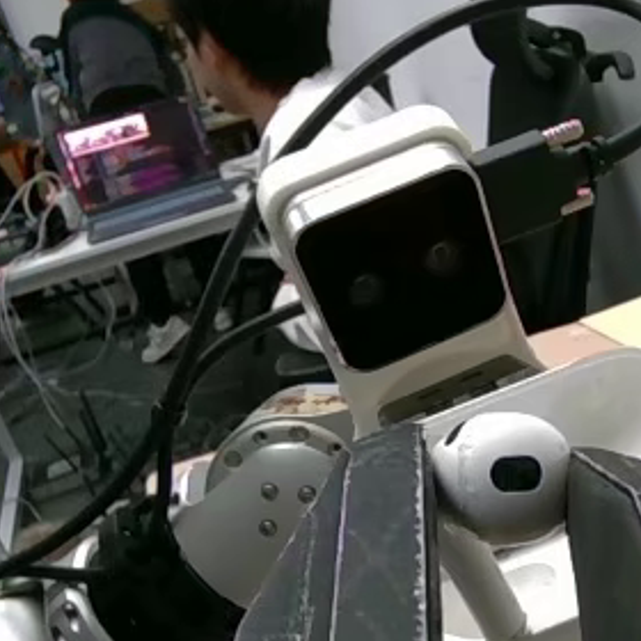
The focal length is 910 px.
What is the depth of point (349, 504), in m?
0.076
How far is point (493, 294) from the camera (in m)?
0.197
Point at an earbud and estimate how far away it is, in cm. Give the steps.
Pixel: (502, 461)
Endpoints: (500, 413), (500, 545)
Size in pixels = 545 - 413 = 132 px
Physical size ≈ 1.5 cm
Depth = focal length * physical size / size in pixels = 910 * 1.5 / 132 = 10.3 cm
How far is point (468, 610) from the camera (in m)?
0.123
